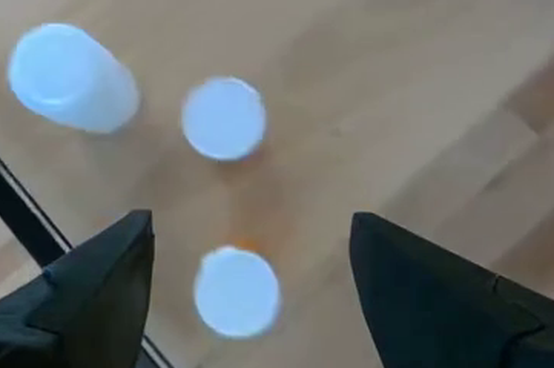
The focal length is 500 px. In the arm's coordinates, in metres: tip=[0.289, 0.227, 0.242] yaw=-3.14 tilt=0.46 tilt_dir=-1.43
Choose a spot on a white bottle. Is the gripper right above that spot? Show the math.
White bottle: at (71, 83)
Spot straight below the gripper: (258, 219)
Gap right in the picture ≈ -0.061 m
Gap up in the picture ≈ 0.046 m
Picture right, in the arm's axes = (cos(yaw), sin(yaw)) = (cos(-3.14), sin(-3.14)) = (-1.000, -0.002)
Picture up, in the arm's axes = (-sin(yaw), cos(yaw)) = (0.002, -1.000)
Move = gap right × picture right + gap up × picture up = -0.061 × (-1.000, -0.002) + 0.046 × (0.002, -1.000) = (0.061, -0.046) m
Goal = tip + move = (0.289, 0.227) + (0.061, -0.046) = (0.350, 0.181) m
Length of the move = √(0.061² + (-0.046)²) = 0.076 m
Lined up (within 0.02 m)? 0.076 ≥ 0.02, so no
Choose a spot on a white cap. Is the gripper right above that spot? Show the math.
White cap: at (235, 290)
Spot straight below the gripper: (258, 219)
Gap right in the picture ≈ -0.008 m
Gap up in the picture ≈ -0.020 m
Picture right, in the arm's axes = (cos(yaw), sin(yaw)) = (cos(-3.14), sin(-3.14)) = (-1.000, -0.002)
Picture up, in the arm's axes = (-sin(yaw), cos(yaw)) = (0.002, -1.000)
Move = gap right × picture right + gap up × picture up = -0.008 × (-1.000, -0.002) + (-0.020) × (0.002, -1.000) = (0.008, 0.020) m
Goal = tip + move = (0.289, 0.227) + (0.008, 0.020) = (0.297, 0.247) m
Length of the move = √(0.008² + 0.020²) = 0.022 m
Lined up (within 0.02 m)? 0.022 ≥ 0.02, so no
